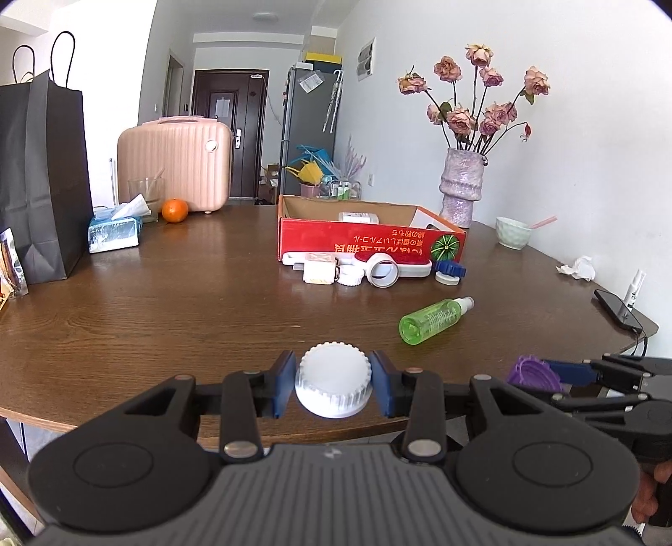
Has the surface at (287, 158) got more than 2 metres of space between it and the camera? Answer: yes
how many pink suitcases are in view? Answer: There is one pink suitcase.
Range to the surface at (301, 92)? Answer: about 2.81 metres
From where this photo was taken, how far away is the surface at (204, 88)? Answer: about 3.87 metres
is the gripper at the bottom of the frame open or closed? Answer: It's closed around a white ribbed cap.
Pick the nearer of the white ribbed cap at pixel (334, 384) and the surface at (353, 71). Answer: the white ribbed cap at pixel (334, 384)
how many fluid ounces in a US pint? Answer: 16 fluid ounces
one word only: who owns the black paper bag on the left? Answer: Unknown
